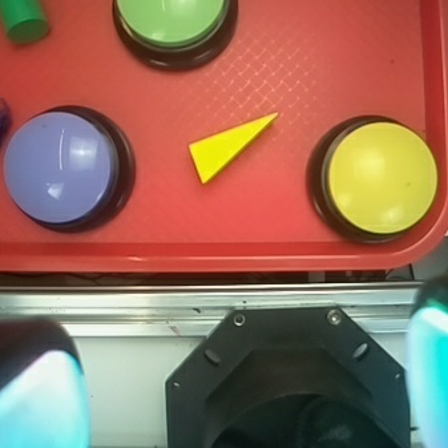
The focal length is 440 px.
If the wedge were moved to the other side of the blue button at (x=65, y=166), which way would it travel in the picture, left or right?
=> Left
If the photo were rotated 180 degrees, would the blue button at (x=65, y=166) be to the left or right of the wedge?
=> Right
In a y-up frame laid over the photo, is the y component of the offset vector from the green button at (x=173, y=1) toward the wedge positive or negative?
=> Negative
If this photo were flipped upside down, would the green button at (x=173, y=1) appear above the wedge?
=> No
